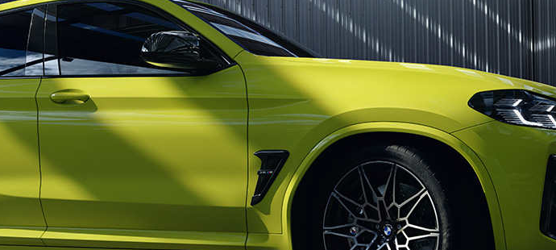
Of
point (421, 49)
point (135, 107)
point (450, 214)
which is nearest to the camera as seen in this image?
point (450, 214)

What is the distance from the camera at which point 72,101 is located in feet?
14.0

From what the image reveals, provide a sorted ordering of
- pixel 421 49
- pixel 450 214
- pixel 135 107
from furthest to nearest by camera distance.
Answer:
1. pixel 421 49
2. pixel 135 107
3. pixel 450 214

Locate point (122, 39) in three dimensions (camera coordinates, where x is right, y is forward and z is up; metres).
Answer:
(-0.75, 4.33, 0.41)

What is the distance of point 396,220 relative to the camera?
3.58 metres

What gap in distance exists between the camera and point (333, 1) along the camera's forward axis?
17208 millimetres

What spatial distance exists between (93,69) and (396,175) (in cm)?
162

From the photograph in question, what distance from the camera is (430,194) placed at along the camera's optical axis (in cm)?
349

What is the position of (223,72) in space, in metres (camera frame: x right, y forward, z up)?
(-0.24, 3.96, 0.23)

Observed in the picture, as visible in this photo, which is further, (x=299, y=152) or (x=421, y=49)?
(x=421, y=49)

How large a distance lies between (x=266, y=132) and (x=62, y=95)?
3.62 ft

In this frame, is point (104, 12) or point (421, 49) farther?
point (421, 49)

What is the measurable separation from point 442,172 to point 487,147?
21cm

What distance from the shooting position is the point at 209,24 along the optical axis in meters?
4.23

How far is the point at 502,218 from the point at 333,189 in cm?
71

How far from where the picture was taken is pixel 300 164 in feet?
12.2

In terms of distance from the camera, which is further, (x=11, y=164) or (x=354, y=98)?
(x=11, y=164)

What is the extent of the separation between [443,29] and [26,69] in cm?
1437

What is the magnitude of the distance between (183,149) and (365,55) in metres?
13.6

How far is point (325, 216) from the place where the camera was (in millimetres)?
3740

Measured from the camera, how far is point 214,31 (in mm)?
4170

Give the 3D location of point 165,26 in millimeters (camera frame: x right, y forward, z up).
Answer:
(-543, 4315, 480)

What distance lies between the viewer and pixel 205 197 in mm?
3924
